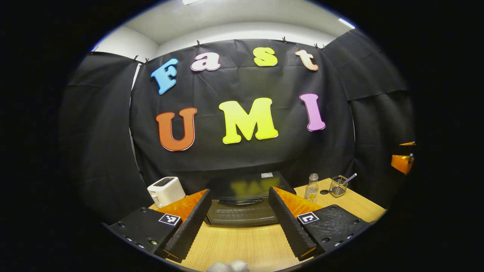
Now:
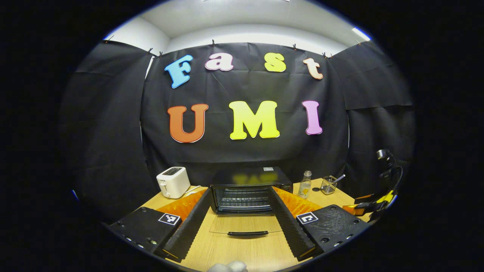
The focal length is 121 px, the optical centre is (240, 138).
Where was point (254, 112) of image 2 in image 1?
[247, 112]
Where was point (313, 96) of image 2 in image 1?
[311, 89]
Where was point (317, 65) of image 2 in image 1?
[311, 56]
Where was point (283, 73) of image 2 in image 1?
[275, 66]
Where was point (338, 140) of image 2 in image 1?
[343, 135]
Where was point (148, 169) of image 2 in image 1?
[143, 179]
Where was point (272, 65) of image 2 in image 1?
[262, 59]
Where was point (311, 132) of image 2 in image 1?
[312, 128]
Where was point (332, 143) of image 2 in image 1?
[337, 138]
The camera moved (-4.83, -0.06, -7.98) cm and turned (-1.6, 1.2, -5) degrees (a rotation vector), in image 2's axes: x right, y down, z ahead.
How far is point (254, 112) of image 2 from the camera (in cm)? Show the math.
Match in image 1: (247, 112)
Lens distortion: too large to triangulate
Depth ~ 76.3 cm
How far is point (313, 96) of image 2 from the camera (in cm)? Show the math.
Match in image 1: (311, 89)
Lens distortion: too large to triangulate
Depth ~ 75.1 cm
